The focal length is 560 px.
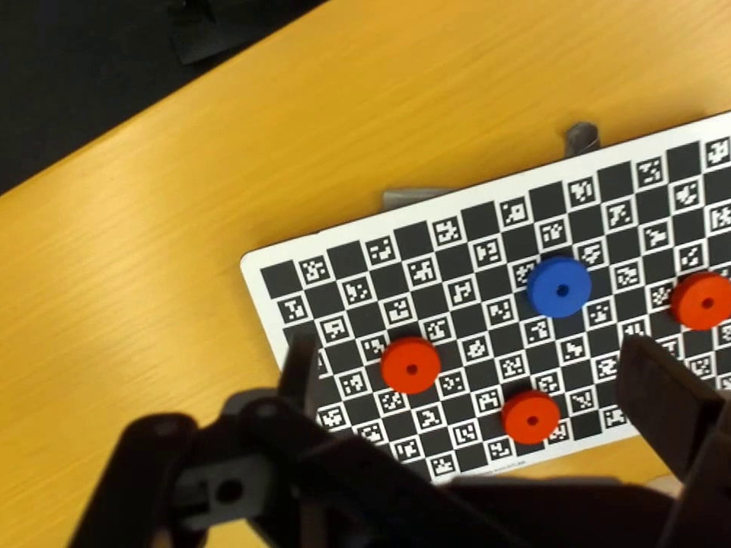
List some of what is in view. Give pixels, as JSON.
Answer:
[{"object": "blue ring", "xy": [558, 287]}]

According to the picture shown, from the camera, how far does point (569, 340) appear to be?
1.156 feet

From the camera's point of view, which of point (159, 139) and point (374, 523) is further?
point (159, 139)

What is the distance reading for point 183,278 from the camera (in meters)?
0.342

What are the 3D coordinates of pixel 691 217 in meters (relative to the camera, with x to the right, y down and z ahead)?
(0.192, -0.033, 0.330)

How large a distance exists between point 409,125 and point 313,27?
0.075 meters

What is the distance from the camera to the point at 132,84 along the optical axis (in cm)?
128.0

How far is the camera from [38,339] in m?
0.350

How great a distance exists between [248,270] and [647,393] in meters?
0.229

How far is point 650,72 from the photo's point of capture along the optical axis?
31.9 cm

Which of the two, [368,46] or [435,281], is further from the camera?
[435,281]

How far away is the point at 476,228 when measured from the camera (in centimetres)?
32.3

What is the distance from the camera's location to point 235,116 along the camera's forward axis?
1.042ft

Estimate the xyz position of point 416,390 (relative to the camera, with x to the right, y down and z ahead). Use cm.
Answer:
(3.2, 7.3, 34.8)

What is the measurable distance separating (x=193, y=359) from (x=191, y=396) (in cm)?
2.6

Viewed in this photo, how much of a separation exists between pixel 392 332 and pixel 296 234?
83 millimetres

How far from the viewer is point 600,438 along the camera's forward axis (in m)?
0.379
